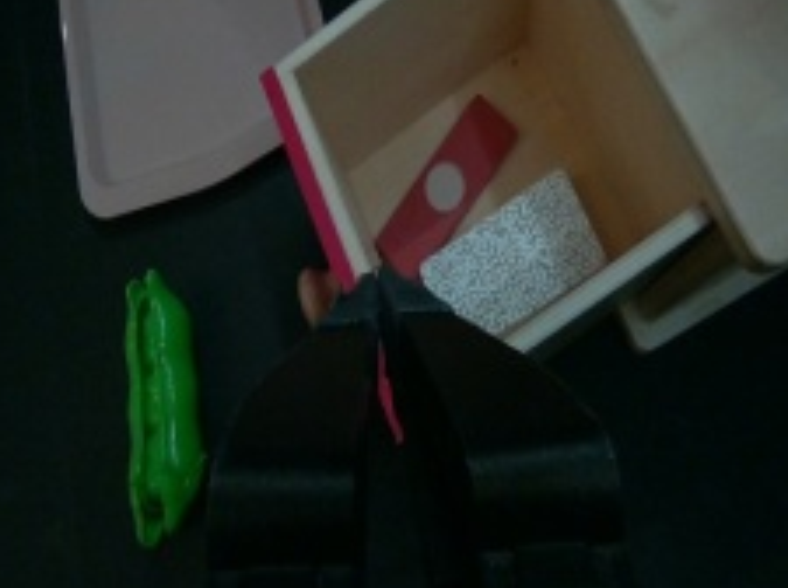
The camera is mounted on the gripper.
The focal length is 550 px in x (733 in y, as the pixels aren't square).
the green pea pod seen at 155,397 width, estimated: 30 millimetres
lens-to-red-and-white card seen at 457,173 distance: 266 millimetres
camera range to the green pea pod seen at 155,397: 243 millimetres
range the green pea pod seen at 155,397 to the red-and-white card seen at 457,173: 159 millimetres
